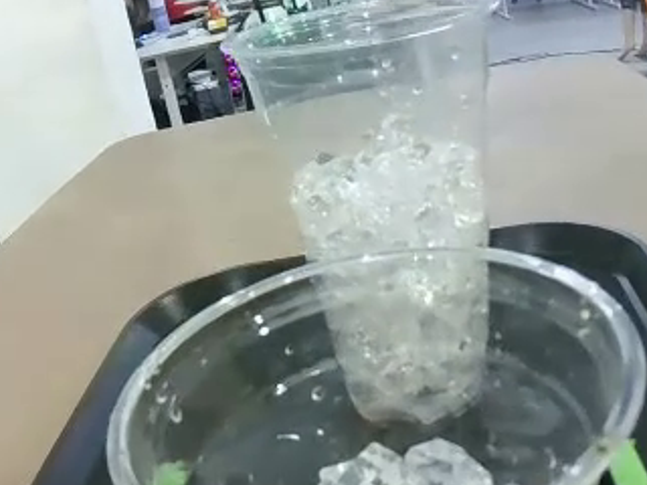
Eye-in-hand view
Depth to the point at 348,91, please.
roughly 21.2 centimeters
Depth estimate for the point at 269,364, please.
roughly 16.3 centimeters
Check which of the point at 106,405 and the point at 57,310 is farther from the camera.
the point at 57,310
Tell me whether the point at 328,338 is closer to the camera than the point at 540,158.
yep
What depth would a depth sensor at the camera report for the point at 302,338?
roughly 16.7 centimeters
